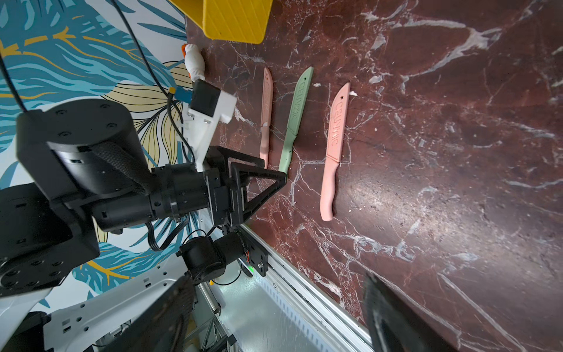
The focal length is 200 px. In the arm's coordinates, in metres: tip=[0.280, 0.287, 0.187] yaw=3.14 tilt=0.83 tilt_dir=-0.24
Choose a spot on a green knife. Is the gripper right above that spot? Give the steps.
Green knife: at (302, 88)
Where the gripper would land: (400, 190)
Gap right in the picture ≈ -0.132 m
Gap up in the picture ≈ 0.102 m
Picture right, in the arm's axes = (cos(yaw), sin(yaw)) = (cos(3.14), sin(3.14)) = (-1.000, 0.002)
Picture up, in the arm's axes = (-sin(yaw), cos(yaw)) = (-0.002, -1.000)
Move = gap right × picture right + gap up × picture up = -0.132 × (-1.000, 0.002) + 0.102 × (-0.002, -1.000) = (0.132, -0.102) m
Target = tip + move = (0.280, 0.287) + (0.132, -0.102) = (0.412, 0.185) m
Length of the move = √(0.132² + (-0.102)²) = 0.167 m
Lined up (within 0.02 m)? 0.167 ≥ 0.02, so no
